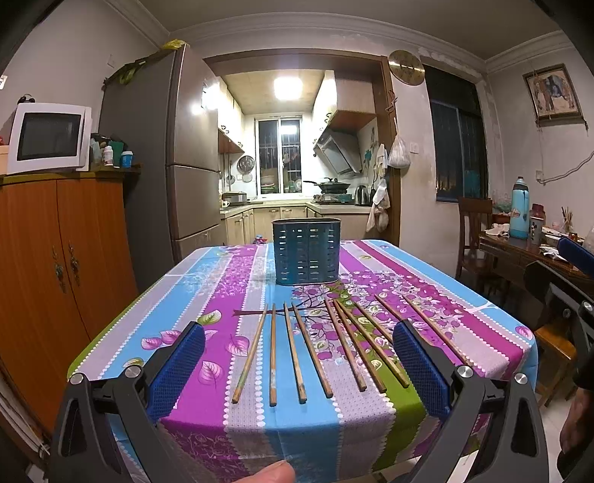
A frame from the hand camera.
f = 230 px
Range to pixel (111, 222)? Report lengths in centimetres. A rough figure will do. 77 cm.
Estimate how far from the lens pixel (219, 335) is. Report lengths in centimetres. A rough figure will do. 32 cm.
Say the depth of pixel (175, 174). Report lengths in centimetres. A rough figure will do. 92 cm.
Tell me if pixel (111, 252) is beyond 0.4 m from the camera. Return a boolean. True
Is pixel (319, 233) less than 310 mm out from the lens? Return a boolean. False
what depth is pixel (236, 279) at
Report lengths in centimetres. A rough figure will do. 56 cm.
